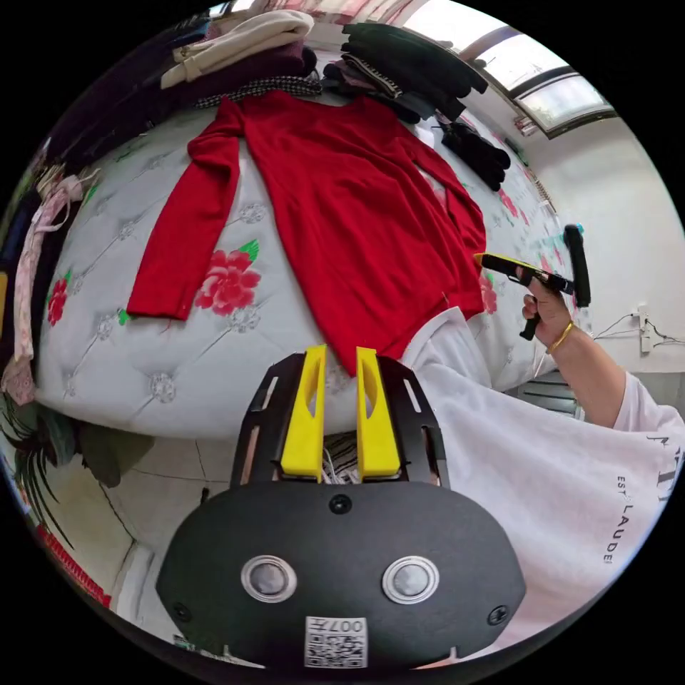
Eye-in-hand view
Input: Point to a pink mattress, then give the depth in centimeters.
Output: I can't answer that: there isn't a pink mattress in the photo.
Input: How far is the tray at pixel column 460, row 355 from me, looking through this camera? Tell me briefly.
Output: I don't see any tray in this image.
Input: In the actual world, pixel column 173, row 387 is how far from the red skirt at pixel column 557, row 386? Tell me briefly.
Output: The camera can't see the red skirt from here.
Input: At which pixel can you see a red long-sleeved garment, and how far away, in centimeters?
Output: column 342, row 214, 21.3 cm
